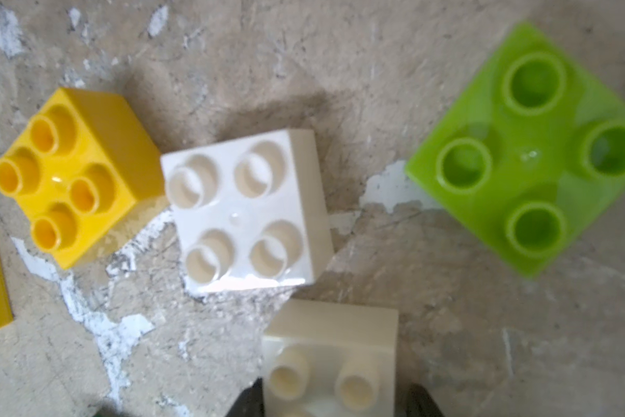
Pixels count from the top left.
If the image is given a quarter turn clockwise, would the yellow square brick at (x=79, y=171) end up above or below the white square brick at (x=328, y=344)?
Above

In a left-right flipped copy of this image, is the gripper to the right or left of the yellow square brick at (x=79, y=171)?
Left

